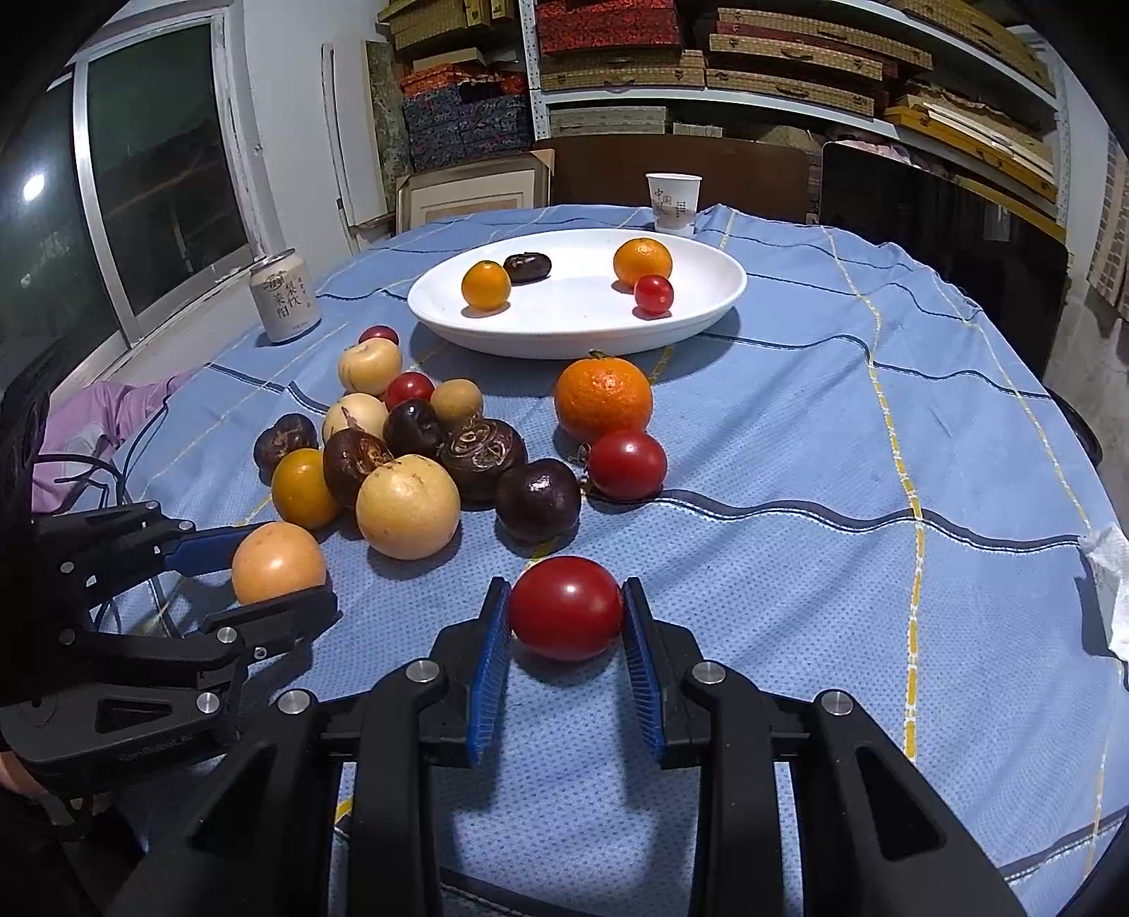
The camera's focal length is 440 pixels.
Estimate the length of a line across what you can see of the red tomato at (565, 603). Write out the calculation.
Actual size ≈ 2.9 cm
Edge pixels: (565, 556), (565, 661)
Size in the image = 661 - 556 = 105 px
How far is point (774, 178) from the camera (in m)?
0.96
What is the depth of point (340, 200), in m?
1.18
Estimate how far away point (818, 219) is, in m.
0.99
